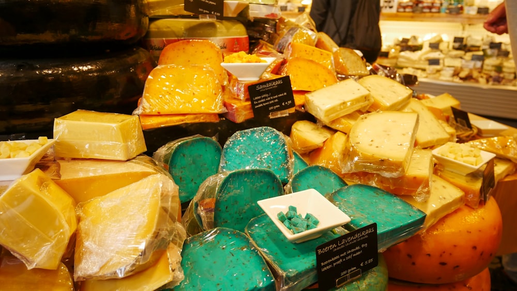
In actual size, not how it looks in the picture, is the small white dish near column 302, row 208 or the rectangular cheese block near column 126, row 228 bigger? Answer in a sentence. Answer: The bigger one is the rectangular cheese block.
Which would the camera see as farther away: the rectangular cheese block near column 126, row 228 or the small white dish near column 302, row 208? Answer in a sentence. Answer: The small white dish is the farther one.
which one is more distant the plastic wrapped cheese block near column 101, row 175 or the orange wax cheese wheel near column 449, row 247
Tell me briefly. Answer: The orange wax cheese wheel.
